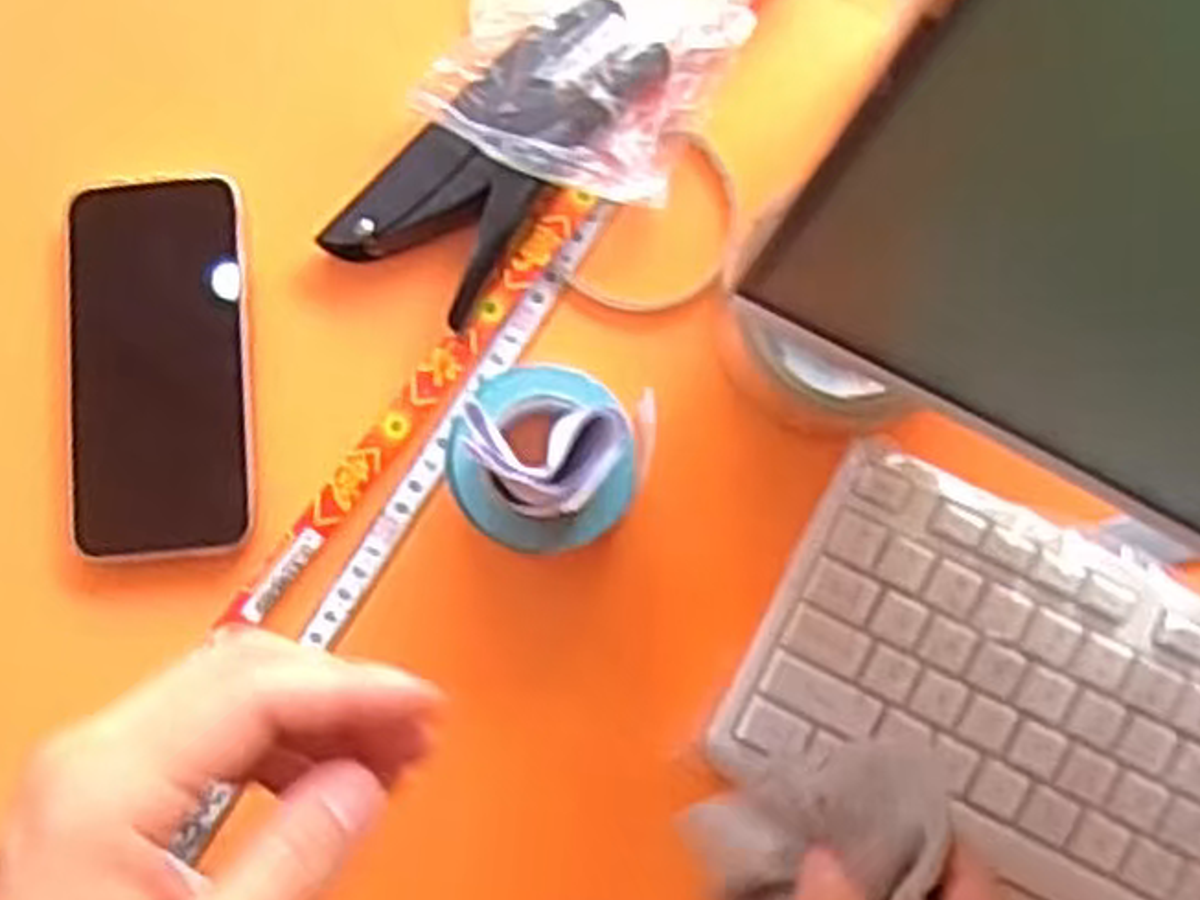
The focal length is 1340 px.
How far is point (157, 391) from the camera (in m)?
0.53
